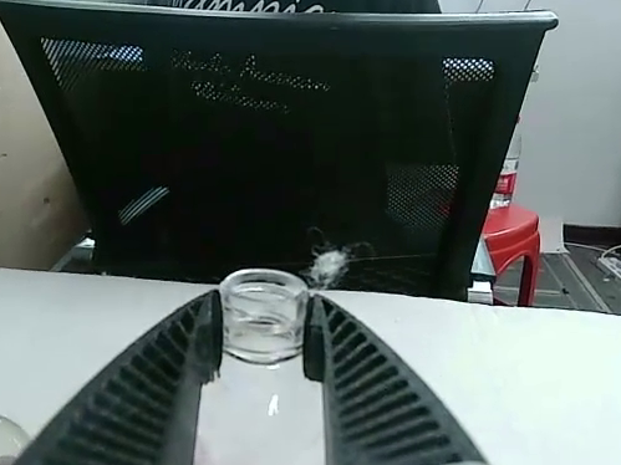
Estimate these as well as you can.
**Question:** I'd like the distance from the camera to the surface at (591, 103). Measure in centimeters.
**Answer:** 198.5 cm

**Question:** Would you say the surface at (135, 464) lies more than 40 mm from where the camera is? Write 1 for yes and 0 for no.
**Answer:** 1

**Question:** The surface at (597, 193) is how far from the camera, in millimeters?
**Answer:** 2117 mm

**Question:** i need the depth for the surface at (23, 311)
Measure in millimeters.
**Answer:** 461 mm

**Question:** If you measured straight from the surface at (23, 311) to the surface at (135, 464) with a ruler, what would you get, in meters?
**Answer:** 0.433 m

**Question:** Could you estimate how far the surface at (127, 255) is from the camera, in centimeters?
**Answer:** 69.7 cm

